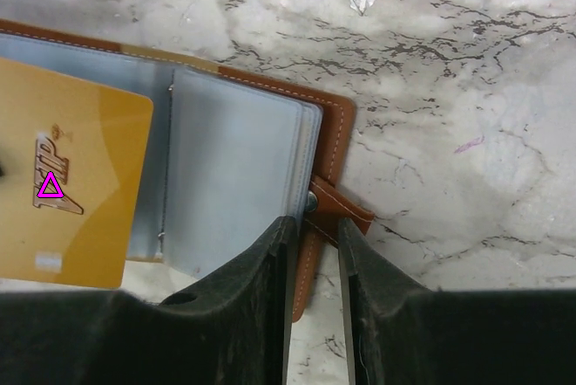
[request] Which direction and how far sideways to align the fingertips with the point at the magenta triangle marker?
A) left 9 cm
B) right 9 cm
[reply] A
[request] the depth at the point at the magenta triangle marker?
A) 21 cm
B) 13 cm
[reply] B
